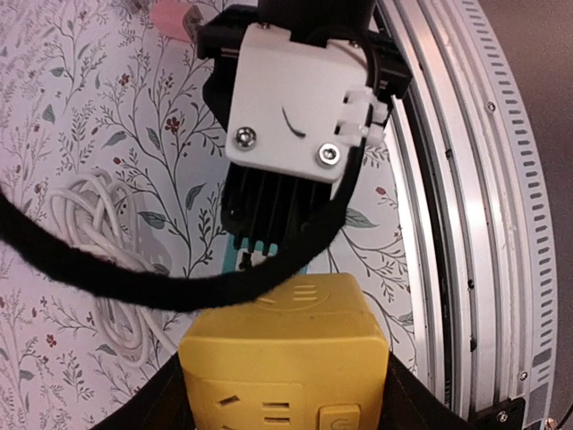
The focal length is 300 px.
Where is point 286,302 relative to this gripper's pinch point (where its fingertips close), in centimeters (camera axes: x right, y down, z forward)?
(0.1, -2.1, 0.8)

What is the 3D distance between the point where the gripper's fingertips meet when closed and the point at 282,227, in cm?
4.8

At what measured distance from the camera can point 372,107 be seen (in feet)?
0.315

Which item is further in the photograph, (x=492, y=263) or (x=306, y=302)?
(x=492, y=263)

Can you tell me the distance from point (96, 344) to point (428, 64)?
1.421 feet

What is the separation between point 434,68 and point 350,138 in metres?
0.234

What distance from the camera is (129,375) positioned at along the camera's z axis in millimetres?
245

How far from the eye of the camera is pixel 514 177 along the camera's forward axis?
23.5 centimetres

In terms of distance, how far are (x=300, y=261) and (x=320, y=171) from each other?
0.091 ft

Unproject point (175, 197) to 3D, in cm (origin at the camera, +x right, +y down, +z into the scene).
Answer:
(-9.5, -1.1, 25.7)

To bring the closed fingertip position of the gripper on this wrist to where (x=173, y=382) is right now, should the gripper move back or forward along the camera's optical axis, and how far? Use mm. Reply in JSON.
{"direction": "back", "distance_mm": 20}

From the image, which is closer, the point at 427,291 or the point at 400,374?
the point at 400,374

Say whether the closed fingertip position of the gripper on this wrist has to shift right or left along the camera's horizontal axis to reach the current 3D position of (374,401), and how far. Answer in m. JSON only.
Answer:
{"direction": "right", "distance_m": 0.026}

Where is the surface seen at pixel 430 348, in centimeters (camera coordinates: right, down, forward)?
(13.2, 12.6, 23.6)

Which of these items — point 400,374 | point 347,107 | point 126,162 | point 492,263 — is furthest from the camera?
point 126,162

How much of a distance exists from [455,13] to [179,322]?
42.6 cm

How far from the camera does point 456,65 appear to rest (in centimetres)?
25.0

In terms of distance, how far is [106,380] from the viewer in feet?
0.808

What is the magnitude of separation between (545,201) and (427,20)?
8.85 inches

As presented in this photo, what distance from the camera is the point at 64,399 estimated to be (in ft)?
0.811

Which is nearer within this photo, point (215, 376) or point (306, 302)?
point (215, 376)

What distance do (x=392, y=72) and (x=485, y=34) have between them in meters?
0.257

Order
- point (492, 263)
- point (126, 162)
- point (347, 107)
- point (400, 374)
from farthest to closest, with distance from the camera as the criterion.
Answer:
point (126, 162) → point (492, 263) → point (347, 107) → point (400, 374)

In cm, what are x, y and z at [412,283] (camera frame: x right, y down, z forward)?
(10.9, 6.2, 24.0)

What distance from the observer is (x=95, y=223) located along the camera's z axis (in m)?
0.261

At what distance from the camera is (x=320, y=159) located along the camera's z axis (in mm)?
89

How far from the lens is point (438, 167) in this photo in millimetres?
246
